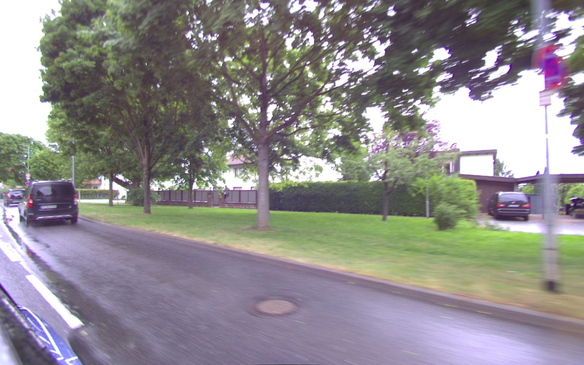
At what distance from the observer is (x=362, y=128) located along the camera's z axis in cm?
1115

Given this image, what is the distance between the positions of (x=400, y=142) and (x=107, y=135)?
65.6 ft

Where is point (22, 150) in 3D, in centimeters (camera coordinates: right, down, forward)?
(-4433, -509, 5083)

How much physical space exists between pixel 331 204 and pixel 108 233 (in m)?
17.5

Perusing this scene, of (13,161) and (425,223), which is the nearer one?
(425,223)

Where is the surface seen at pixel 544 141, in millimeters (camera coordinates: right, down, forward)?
(3349, -500, 3946)

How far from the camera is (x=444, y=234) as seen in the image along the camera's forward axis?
385 inches

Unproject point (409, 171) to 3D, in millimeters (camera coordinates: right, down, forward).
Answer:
(6323, -508, 15727)

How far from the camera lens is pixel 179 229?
33.0 feet

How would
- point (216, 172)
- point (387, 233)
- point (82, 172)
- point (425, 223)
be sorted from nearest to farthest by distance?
1. point (387, 233)
2. point (425, 223)
3. point (216, 172)
4. point (82, 172)

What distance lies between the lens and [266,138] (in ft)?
33.5

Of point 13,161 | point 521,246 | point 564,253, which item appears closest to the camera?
point 564,253

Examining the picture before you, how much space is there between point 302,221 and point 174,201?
2773cm

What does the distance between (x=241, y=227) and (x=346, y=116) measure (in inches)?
259

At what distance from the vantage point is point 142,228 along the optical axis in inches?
402

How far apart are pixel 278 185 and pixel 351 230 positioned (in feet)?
42.6

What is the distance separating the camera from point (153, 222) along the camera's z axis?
470 inches

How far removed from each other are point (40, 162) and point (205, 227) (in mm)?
50117

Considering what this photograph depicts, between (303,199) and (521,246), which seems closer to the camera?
(521,246)

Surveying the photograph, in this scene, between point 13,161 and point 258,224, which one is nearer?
point 258,224

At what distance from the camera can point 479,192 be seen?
12878 millimetres

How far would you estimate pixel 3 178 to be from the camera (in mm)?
50839

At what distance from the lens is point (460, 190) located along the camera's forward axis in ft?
43.4
